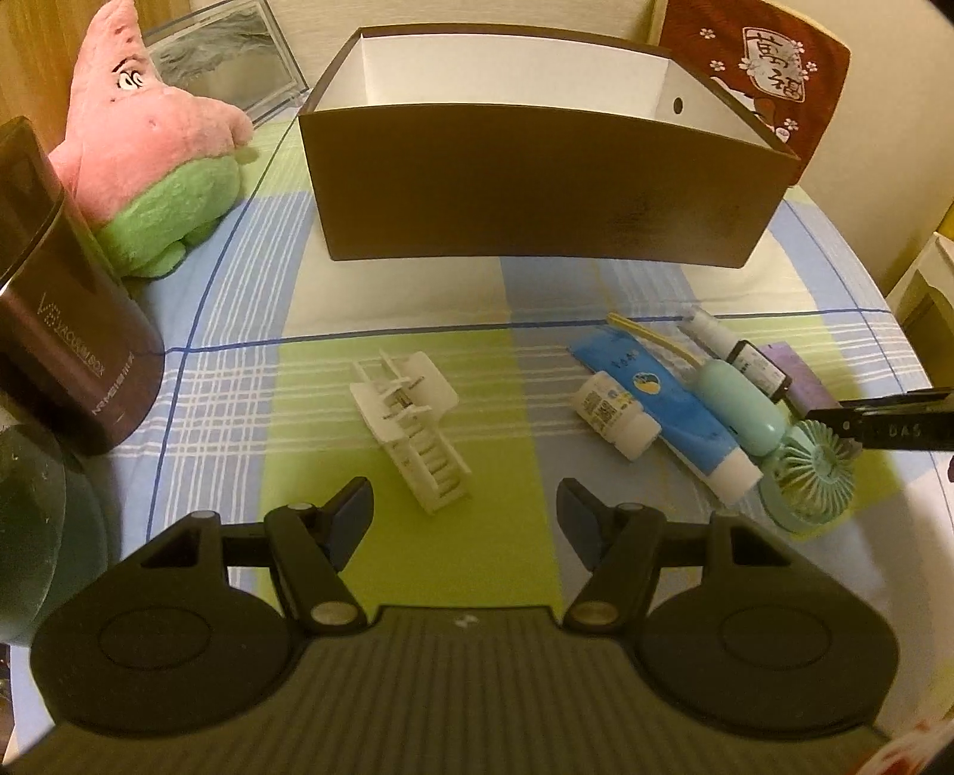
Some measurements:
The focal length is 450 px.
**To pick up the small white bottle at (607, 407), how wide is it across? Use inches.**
1.0 inches

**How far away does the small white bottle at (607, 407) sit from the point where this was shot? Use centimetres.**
22.4 centimetres

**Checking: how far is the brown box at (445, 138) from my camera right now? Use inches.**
9.0 inches

